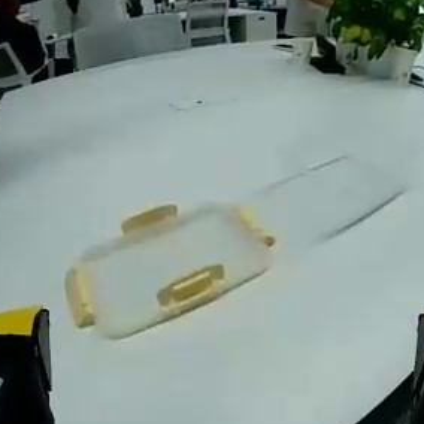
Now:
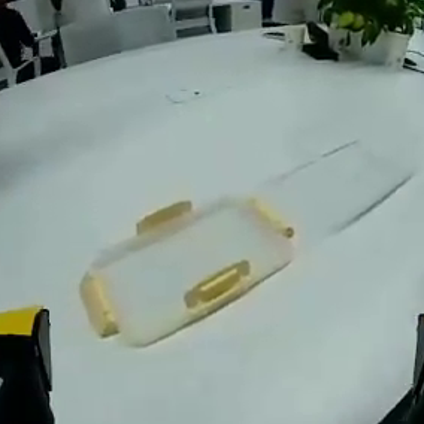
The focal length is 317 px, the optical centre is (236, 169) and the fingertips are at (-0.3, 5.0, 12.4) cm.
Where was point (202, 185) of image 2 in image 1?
[192, 189]
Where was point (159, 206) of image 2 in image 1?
[144, 208]
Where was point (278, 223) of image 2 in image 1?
[259, 231]
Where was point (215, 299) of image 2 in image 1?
[188, 299]
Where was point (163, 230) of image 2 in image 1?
[146, 232]
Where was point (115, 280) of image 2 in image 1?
[96, 275]
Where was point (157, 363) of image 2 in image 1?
[133, 357]
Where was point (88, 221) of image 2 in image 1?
[83, 219]
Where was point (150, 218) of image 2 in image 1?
[134, 219]
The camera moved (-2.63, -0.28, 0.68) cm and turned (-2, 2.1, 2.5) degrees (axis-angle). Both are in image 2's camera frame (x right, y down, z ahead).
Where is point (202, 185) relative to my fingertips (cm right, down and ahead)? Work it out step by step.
Same point in image 1: (192, 189)
Lens distortion: small
Corrected for the turn = (192, 189) rotated by (2, -2.1, -2.5) degrees = (181, 180)
Disparity in x = 181 − 202 = -21 px
Pixels from centre = 181 − 236 = -55 px
Depth = (focal length × move right − pixels from centre × move ahead) ÷ disparity = (317 × (-2.63) − (-55) × 0.68) ÷ (-21) = (-833.71 − (-37.4)) ÷ (-21) = -796.31 ÷ (-21) = 37.9 cm
Right of the camera = (x − centre x) × depth ÷ focal length = (202 − 236) × 37.9 ÷ 317 = -4.1 cm
Down from the camera = (y − centre y) × depth ÷ focal length = (185 − 169) × 37.9 ÷ 317 = 1.9 cm
From the fingertips = (right, down, depth) − fingertips = (-4.1, 1.9, 37.9) − (-0.3, 5.0, 12.4) = (-3.8, -3.1, 25.5) cm
Would the fingertips close on that exact spot? no
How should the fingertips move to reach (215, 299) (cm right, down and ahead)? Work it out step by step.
Same point in image 1: (188, 299)
Lens distortion: significant, but it mostly cancels in the depth
Corrected for the turn = (188, 299) rotated by (2, -2.1, -2.5) degrees = (182, 289)
Disparity in x = 182 − 215 = -33 px
Pixels from centre = 182 − 236 = -54 px
Depth = (focal length × move right − pixels from centre × move ahead) ÷ disparity = (317 × (-2.63) − (-54) × 0.68) ÷ (-33) = (-833.71 − (-36.72)) ÷ (-33) = -796.99 ÷ (-33) = 24.2 cm
Right of the camera ≈ -1.7 cm
Down from the camera ≈ 10.5 cm
From the fingertips = (right, down, depth) − fingertips = (-1.7, 10.5, 24.2) − (-0.3, 5.0, 12.4) = (-1.4, 5.5, 11.8) cm
Would the fingertips close on that exact spot? no
